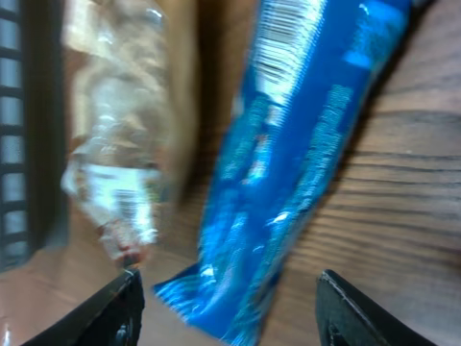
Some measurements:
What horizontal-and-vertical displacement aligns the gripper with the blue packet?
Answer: 0.029m right / 0.068m up.
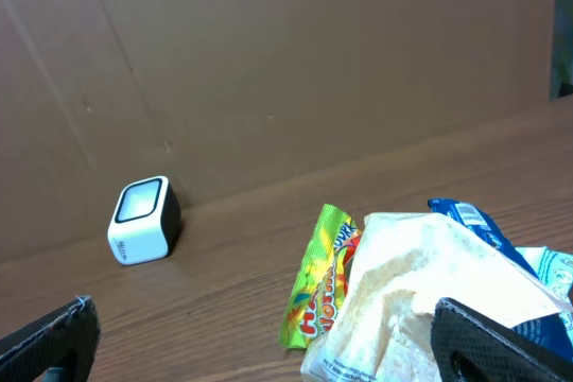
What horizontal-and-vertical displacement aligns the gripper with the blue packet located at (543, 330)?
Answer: 0.154m right / 0.077m down.
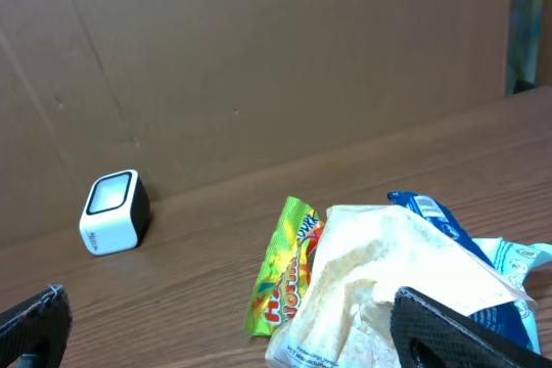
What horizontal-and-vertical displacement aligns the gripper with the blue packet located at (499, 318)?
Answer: 0.153m right / 0.077m down.
